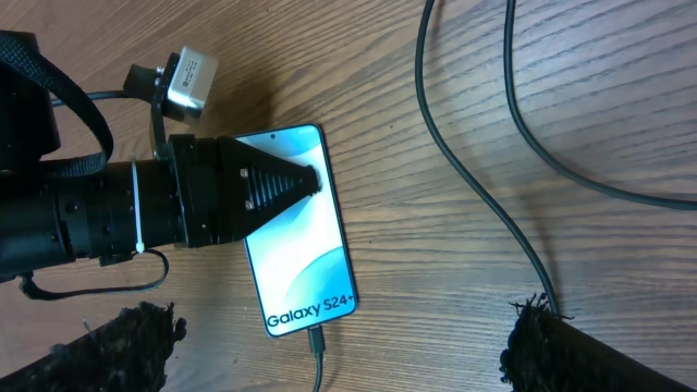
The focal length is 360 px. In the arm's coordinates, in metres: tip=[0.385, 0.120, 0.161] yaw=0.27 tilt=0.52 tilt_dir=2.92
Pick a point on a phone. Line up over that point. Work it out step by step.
Phone: at (296, 245)
Spot straight below the gripper: (457, 203)
Error right in the picture ~ -0.116 m
Error up in the picture ~ -0.041 m
Picture right, in the arm's axes = (cos(yaw), sin(yaw)) = (cos(0.27), sin(0.27)) = (0.964, 0.267)
Picture up, in the arm's axes = (-sin(yaw), cos(yaw)) = (-0.267, 0.964)
Move = error right * picture right + error up * picture up = -0.116 * (0.964, 0.267) + (-0.041) * (-0.267, 0.964) = (-0.101, -0.070) m
Goal = tip + move = (0.385, 0.120) + (-0.101, -0.070) = (0.284, 0.050) m
Length of the move = sqrt((-0.101)**2 + (-0.070)**2) = 0.123 m
Lined up to begin with (within 0.02 m)? 0.123 >= 0.02, so no
